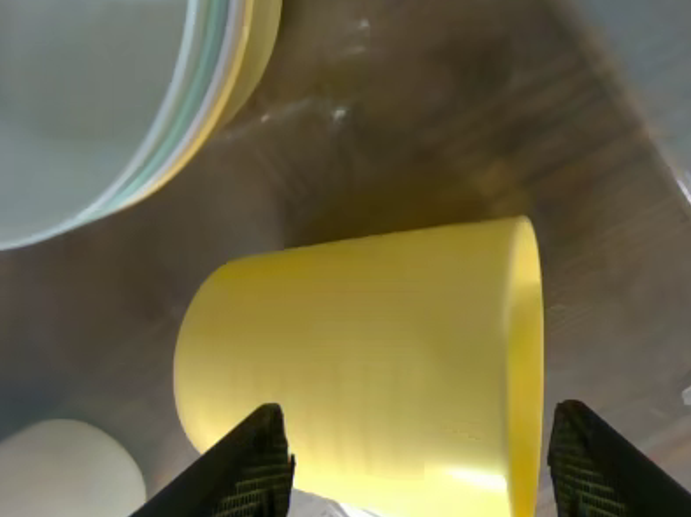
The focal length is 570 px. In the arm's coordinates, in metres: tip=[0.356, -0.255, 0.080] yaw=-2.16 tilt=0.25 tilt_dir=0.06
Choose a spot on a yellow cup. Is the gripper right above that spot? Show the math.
Yellow cup: pixel (363, 377)
Spot straight below the gripper: (431, 396)
Gap right in the image ≈ -0.015 m
Gap up in the image ≈ -0.001 m
Image right, in the arm's axes = (cos(yaw), sin(yaw)) = (cos(-2.16), sin(-2.16)) = (-0.556, -0.831)
Image up, in the arm's axes = (-sin(yaw), cos(yaw)) = (0.831, -0.556)
Move = gap right × image right + gap up × image up = -0.015 × (-0.556, -0.831) + (-0.001) × (0.831, -0.556) = (0.008, 0.013) m
Target = tip + move = (0.356, -0.255) + (0.008, 0.013) = (0.364, -0.242) m
Length of the move = √(0.008² + 0.013²) = 0.015 m
Lined up (within 0.02 m)? 0.015 < 0.02, so yes
